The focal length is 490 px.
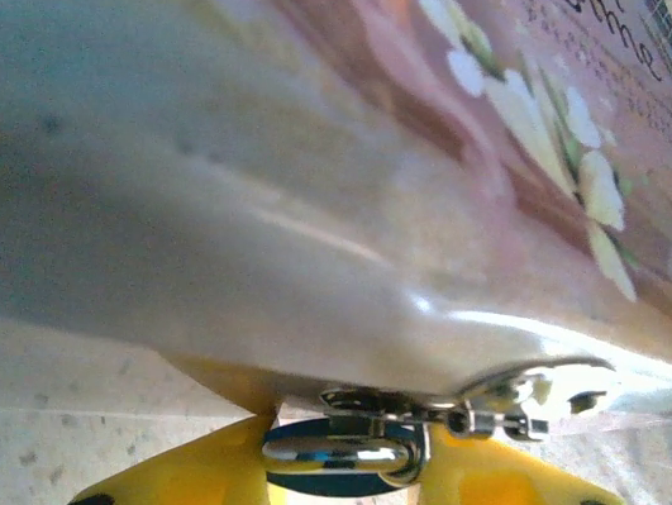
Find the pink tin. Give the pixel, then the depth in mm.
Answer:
[313,213], 49 mm

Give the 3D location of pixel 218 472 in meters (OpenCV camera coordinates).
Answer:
(-0.017, 0.032, 0.070)

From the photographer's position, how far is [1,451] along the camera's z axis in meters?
0.11

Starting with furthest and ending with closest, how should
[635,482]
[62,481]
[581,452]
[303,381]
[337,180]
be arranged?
[635,482] → [581,452] → [62,481] → [303,381] → [337,180]

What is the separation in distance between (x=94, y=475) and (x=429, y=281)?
0.11 meters

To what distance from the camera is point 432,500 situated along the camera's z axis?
6.4cm

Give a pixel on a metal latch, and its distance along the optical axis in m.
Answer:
(476, 413), 0.074 m

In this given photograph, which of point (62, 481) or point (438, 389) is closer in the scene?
point (438, 389)

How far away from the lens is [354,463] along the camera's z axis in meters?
0.07

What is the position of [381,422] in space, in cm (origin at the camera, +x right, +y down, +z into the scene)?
(0.7, 2.7, 7.7)

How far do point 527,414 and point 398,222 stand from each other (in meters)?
0.04

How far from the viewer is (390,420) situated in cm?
7.7

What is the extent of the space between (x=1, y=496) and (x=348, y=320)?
10.5cm

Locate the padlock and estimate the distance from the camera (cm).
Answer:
(338, 452), 7.5 cm

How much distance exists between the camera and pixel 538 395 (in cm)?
7.4

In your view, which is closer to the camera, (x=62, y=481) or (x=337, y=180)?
(x=337, y=180)

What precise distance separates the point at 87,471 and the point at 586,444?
0.852 ft

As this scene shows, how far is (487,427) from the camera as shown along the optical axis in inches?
2.91

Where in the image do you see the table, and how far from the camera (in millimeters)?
(48, 429), 117 millimeters

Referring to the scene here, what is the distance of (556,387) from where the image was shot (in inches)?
2.92

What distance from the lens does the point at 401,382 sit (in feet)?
0.22
